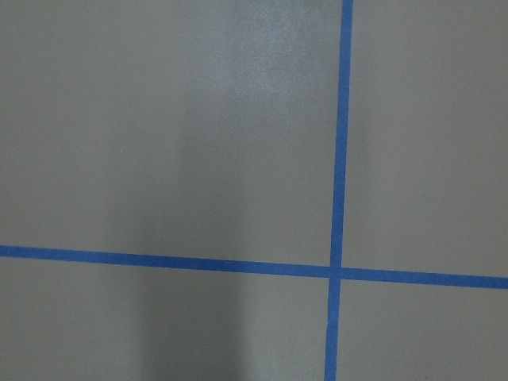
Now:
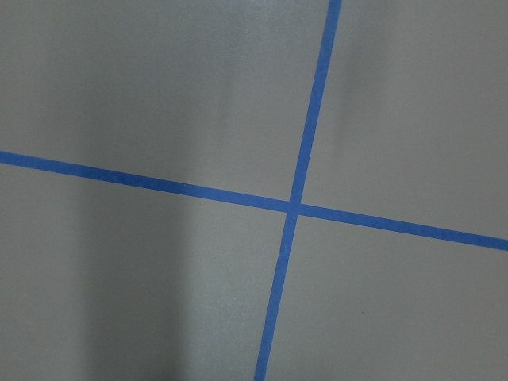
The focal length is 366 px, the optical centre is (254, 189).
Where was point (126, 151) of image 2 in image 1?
[175, 236]
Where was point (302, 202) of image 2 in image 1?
[343, 265]
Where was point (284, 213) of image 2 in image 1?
[327, 279]
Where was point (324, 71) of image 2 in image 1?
[344, 144]
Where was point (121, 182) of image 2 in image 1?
[171, 265]
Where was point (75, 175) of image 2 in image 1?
[130, 263]
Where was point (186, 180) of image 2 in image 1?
[231, 257]
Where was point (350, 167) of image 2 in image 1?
[384, 226]
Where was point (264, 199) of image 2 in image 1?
[306, 267]
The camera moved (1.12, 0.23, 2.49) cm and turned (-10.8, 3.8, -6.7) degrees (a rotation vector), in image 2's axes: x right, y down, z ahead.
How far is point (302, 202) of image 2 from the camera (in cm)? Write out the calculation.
In image 1: (343, 265)
Lens distortion: small
With the camera's turn undone = (343, 265) rotated by (10.8, -3.8, 6.7) degrees = (311, 203)
Shift in x = 311 - 302 = 9 px, too small to triangulate
Depth by eye: about 32.2 cm
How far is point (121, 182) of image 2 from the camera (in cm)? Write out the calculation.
In image 1: (171, 265)
Lens distortion: small
With the camera's turn undone = (171, 265) rotated by (10.8, -3.8, 6.7) degrees = (143, 184)
Shift in x = 143 - 121 = 22 px
Pixels from centre = 143 - 254 = -111 px
Depth = (focal length * move right - pixels from centre * move ahead) / shift = (366 * 1.12 - (-111) * 2.49) / 22 = (409.92 - (-276.39)) / 22 = 686.31 / 22 = 31.2 cm
